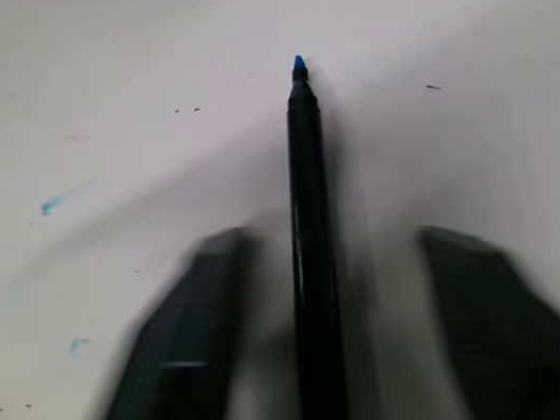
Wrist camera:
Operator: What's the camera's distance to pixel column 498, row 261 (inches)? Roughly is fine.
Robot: 3 in.
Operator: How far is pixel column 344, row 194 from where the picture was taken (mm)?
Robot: 108 mm.
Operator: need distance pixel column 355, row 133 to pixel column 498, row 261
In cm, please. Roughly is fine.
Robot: 5 cm.
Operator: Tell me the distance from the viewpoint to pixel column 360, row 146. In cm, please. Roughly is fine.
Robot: 11 cm.
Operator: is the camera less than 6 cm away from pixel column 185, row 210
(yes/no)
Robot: No.
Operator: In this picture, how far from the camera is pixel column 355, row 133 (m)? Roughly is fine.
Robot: 0.12 m.
